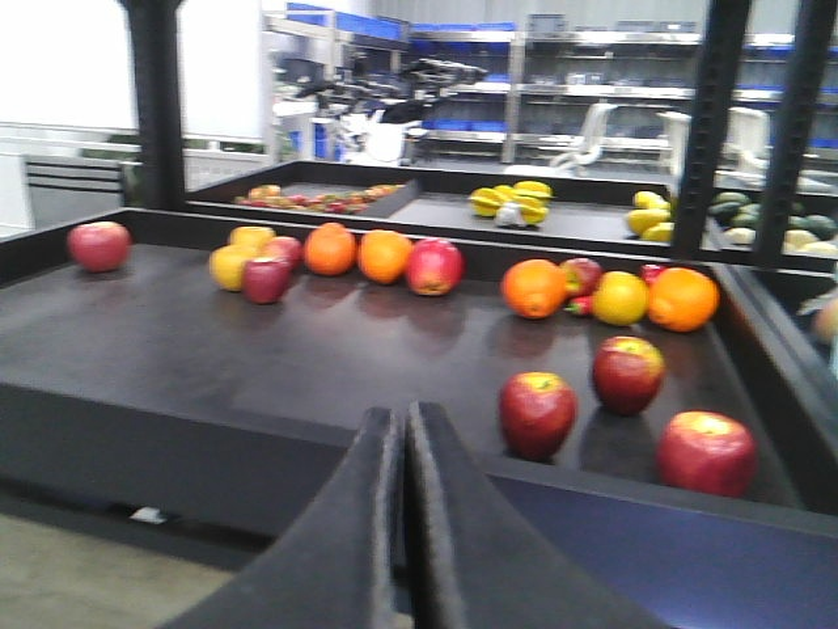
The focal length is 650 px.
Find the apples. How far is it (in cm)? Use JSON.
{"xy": [537, 413], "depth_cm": 60.0}
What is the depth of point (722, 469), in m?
0.543
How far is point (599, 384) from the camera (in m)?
0.717
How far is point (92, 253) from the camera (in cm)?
112.3
